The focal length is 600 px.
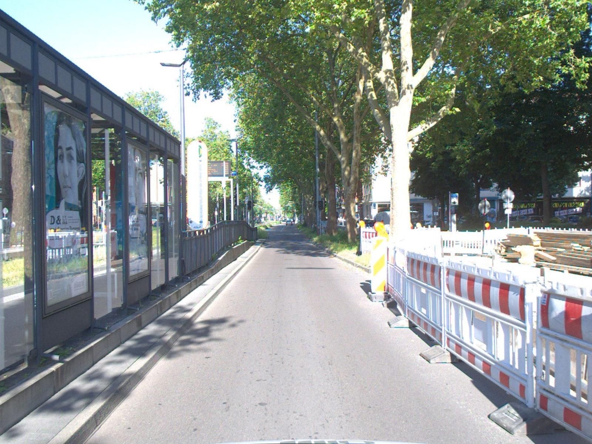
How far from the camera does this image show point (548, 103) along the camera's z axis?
38.6 meters

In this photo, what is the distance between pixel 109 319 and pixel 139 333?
17.5 inches

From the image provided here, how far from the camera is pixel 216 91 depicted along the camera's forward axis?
115 ft

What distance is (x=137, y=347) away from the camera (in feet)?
22.1

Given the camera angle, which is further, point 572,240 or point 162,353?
point 572,240

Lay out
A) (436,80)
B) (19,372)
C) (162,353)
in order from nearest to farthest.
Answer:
1. (19,372)
2. (162,353)
3. (436,80)

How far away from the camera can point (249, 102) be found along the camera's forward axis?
45051 mm

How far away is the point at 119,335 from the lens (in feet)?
21.9

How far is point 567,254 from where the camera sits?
1969 cm

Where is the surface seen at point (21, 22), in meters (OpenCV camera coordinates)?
(-2.11, -1.46, 4.57)

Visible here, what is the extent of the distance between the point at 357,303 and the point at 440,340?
3.79 metres

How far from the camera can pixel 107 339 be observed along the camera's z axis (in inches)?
248

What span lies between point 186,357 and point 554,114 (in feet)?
112

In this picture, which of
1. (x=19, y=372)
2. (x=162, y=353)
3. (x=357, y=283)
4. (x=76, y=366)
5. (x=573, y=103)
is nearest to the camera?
(x=19, y=372)

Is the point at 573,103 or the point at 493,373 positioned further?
the point at 573,103

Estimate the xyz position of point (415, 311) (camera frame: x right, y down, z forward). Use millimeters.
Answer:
(1712, 1219, 8551)

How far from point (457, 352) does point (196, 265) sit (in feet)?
27.0

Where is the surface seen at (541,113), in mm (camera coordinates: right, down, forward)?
(14628, -6159, 35489)

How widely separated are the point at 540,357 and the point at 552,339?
194 mm

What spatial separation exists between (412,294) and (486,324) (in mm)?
3052

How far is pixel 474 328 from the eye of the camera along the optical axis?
19.6 ft

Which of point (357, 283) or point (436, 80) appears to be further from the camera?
point (436, 80)

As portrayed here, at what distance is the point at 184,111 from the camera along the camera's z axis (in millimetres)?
13387
